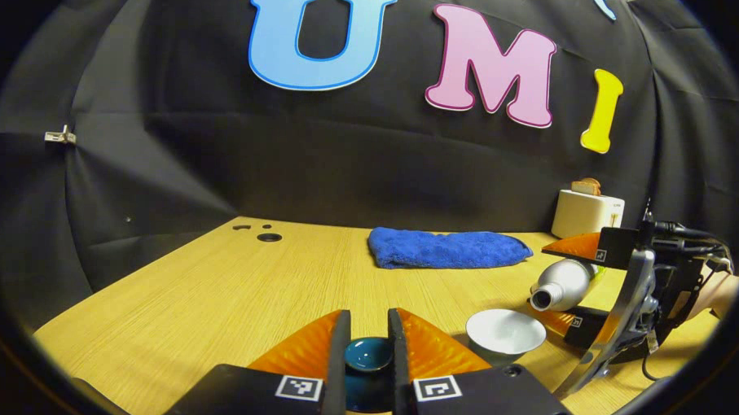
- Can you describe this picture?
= A gripper with orange fingers holds a small teal object over a wooden table with a folded cloth, a white cup or bowl, a bottle, a toaster and a second gripper, in front of a dark backdrop with colourful letters.
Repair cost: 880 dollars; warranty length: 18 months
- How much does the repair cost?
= The repair costs 880 dollars.
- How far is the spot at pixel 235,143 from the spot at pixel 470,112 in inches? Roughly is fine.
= 22
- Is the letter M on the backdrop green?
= No, it's pink.
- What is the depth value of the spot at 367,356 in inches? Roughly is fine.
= 4
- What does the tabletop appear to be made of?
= It seems to be made of light-coloured wood or a wood-look laminate.
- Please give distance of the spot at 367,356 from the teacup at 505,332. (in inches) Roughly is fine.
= 7
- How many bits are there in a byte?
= Eight bits
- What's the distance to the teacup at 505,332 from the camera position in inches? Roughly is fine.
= 8
